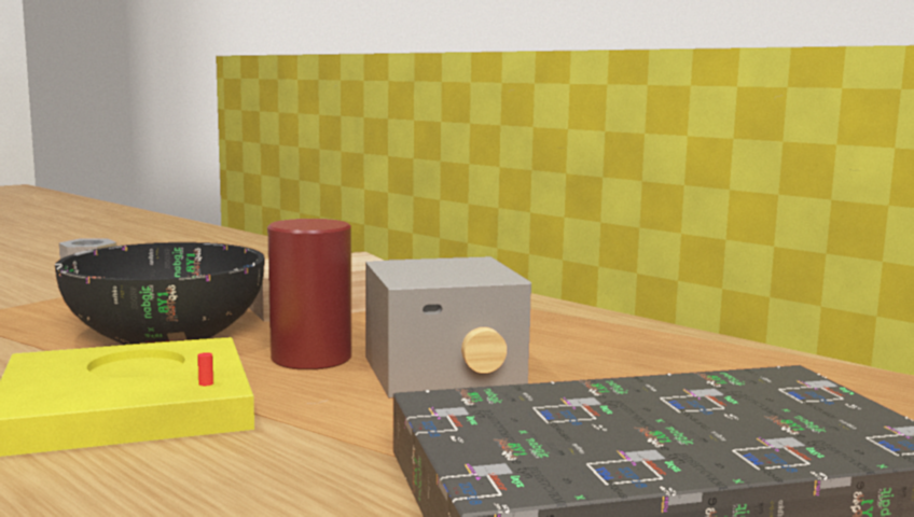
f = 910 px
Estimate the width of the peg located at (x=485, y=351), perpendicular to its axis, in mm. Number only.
21

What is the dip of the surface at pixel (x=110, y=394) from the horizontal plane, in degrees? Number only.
0

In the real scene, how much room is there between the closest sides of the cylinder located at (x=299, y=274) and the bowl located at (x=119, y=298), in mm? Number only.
22

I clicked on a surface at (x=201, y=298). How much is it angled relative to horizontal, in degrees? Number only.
78

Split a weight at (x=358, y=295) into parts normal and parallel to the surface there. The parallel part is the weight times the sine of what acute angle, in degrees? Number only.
90

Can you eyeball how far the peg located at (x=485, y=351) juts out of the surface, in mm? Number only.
7

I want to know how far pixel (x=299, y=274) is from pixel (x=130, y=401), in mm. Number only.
115

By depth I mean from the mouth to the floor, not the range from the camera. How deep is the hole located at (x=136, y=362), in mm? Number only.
4

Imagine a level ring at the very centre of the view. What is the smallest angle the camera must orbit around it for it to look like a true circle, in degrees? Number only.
79

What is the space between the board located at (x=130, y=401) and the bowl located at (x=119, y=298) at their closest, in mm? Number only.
21

